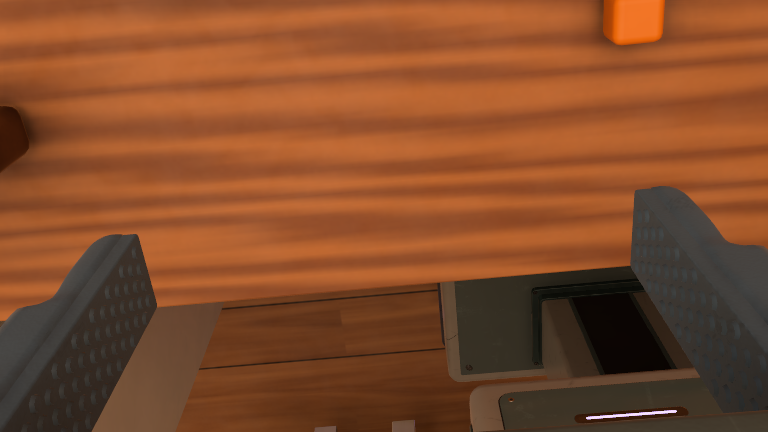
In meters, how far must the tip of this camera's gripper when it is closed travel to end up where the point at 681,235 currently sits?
0.063

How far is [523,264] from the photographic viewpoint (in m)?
0.452

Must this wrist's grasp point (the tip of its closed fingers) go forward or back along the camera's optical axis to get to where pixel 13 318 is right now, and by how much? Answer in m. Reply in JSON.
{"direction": "back", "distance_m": 0.033}

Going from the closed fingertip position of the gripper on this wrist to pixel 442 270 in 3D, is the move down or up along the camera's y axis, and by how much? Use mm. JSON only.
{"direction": "down", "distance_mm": 27}

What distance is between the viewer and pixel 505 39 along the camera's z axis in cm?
39.1

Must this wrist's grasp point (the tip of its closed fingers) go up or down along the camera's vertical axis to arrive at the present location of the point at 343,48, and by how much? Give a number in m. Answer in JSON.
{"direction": "up", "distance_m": 0.100}

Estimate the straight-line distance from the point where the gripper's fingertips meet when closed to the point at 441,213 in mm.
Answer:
275

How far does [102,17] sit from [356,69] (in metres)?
0.140

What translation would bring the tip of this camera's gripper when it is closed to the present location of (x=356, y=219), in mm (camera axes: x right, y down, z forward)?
(-18, -6, 274)

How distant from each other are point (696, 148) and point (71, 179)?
37.1cm

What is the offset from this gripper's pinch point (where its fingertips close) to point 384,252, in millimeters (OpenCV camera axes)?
(0, 15, 284)

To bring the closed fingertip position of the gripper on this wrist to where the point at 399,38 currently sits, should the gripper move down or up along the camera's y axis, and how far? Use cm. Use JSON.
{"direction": "up", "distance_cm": 10.5}

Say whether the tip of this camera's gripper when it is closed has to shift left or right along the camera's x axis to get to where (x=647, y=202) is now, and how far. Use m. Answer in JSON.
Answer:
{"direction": "right", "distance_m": 0.055}

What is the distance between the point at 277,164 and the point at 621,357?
59.8cm

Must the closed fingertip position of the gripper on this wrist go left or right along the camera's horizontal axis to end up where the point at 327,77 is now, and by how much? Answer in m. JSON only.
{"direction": "left", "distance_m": 0.032}

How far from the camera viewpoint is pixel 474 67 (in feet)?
1.304

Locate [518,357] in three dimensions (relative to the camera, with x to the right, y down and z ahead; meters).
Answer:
(0.199, 0.210, 1.057)

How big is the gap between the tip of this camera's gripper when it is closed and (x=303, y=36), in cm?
25.4

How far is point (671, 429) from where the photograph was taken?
73 millimetres

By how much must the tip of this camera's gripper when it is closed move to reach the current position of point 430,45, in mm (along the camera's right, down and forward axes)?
(25, -102, 228)
